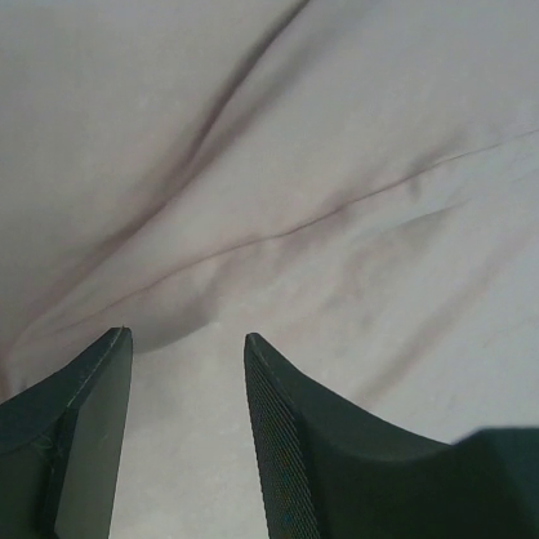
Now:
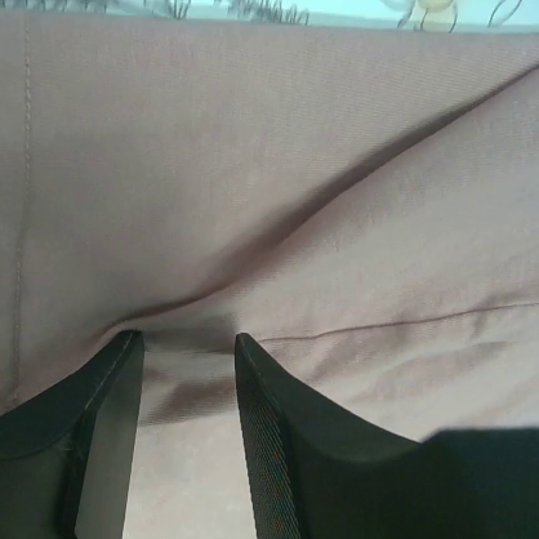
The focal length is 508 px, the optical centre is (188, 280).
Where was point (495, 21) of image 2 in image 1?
out of view
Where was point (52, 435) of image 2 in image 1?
on the gripper
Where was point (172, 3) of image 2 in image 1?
out of view
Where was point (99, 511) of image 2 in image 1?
on the gripper
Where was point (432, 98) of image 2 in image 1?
out of view
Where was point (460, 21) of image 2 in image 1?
out of view
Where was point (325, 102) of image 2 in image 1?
out of view
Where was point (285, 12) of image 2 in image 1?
out of view
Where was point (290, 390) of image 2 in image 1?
on the gripper
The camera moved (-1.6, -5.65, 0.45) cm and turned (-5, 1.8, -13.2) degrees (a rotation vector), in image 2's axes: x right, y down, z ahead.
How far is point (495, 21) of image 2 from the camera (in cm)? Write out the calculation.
Same point in image 1: out of view, so can't triangulate
Estimated depth ≈ 12.4 cm
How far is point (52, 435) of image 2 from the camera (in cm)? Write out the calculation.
Same point in image 1: it moves with the camera, so can't triangulate
Estimated depth ≈ 7.3 cm
